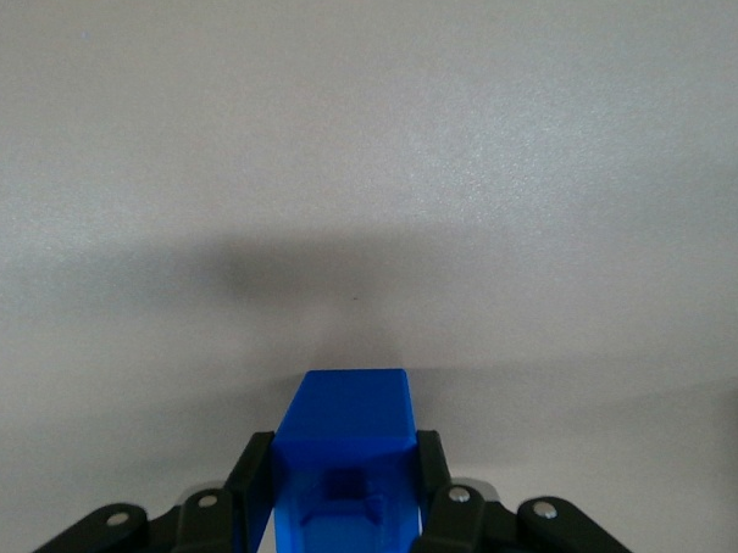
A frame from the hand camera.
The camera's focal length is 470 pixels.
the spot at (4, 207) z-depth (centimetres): 21
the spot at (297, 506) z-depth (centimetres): 15
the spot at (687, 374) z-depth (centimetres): 21
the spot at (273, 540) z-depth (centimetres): 22
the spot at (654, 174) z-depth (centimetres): 20
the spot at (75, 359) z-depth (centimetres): 21
